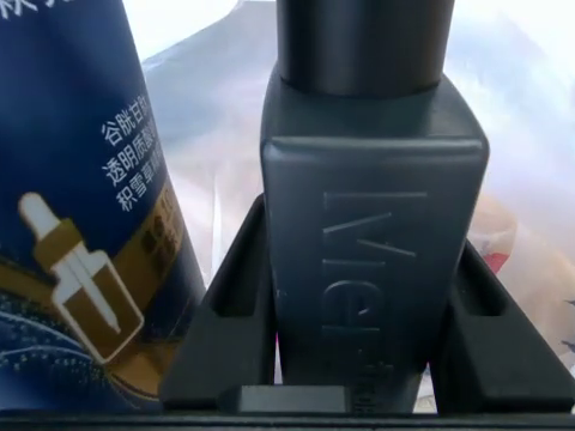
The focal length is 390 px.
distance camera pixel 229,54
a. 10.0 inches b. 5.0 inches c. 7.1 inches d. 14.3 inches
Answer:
c
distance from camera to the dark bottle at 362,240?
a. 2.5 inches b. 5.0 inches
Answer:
a
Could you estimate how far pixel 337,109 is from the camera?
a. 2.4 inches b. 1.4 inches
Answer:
a
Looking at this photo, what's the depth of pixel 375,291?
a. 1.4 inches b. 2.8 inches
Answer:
b
